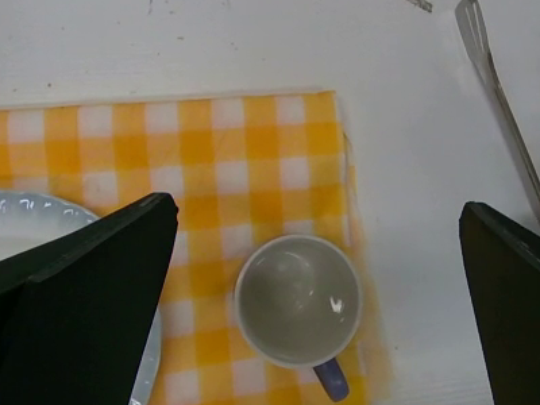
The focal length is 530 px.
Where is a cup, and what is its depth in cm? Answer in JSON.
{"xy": [299, 296], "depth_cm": 38.8}
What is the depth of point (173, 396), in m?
0.389
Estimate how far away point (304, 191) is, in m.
0.425
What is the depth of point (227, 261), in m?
0.416
